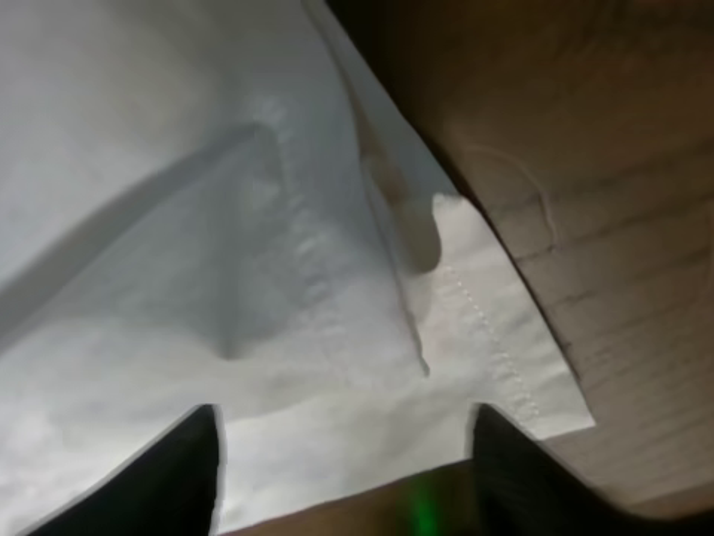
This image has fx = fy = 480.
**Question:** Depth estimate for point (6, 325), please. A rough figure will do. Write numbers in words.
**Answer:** One hundred forty-six millimetres

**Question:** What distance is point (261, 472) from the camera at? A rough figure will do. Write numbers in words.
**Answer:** One hundred eighty-three millimetres

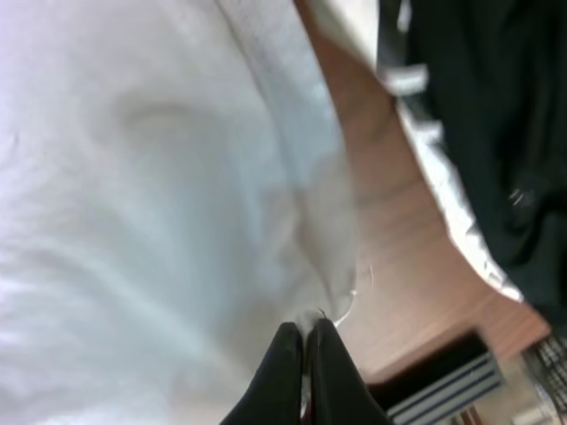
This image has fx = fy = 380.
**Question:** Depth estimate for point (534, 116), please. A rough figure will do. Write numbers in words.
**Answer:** One hundred seventy-two millimetres

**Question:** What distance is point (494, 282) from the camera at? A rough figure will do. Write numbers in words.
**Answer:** Two hundred sixty-four millimetres

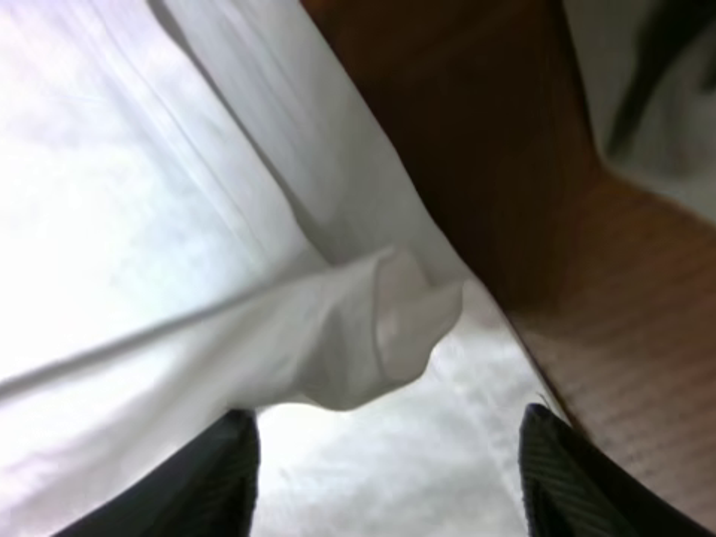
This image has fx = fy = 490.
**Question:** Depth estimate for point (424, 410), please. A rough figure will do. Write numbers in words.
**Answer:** One hundred twenty-six millimetres

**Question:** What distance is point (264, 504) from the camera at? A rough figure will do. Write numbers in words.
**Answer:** One hundred forty-five millimetres

